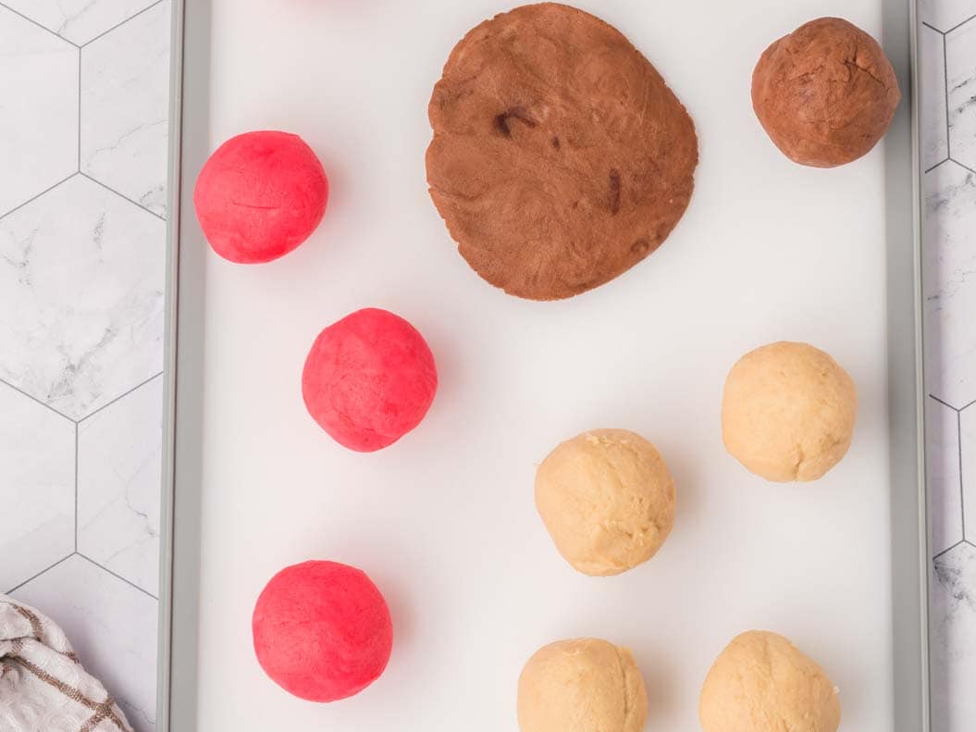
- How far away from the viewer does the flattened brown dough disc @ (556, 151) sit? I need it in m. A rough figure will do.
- Its depth is about 0.60 m.
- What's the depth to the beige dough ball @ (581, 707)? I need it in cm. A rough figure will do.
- Maybe 57 cm.
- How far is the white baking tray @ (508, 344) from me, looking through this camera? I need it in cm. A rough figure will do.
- Depth: 61 cm.
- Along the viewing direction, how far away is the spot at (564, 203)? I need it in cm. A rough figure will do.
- Its depth is about 60 cm.
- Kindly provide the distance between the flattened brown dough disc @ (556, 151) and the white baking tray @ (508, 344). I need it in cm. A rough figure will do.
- Roughly 7 cm.
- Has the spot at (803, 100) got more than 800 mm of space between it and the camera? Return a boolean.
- false
